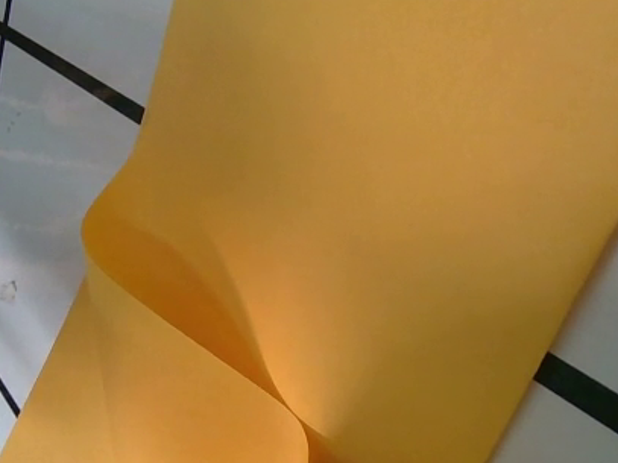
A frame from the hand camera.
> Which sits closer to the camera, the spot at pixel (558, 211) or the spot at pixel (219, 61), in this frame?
the spot at pixel (558, 211)
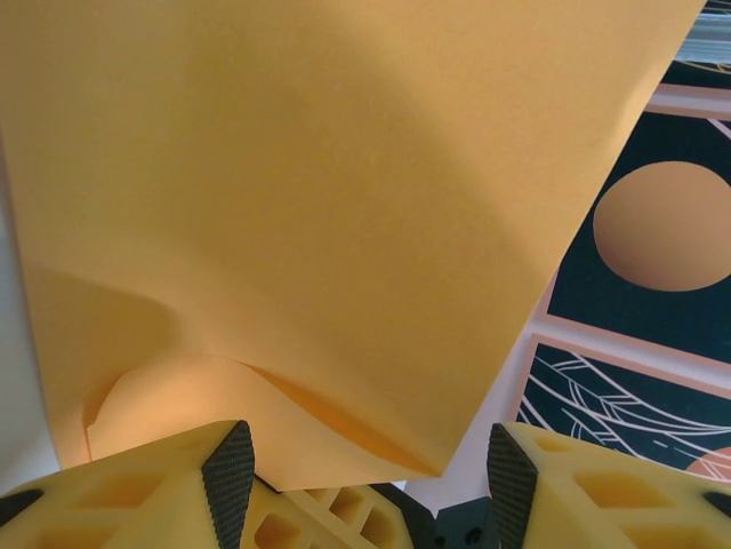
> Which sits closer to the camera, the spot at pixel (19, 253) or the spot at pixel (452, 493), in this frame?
the spot at pixel (19, 253)
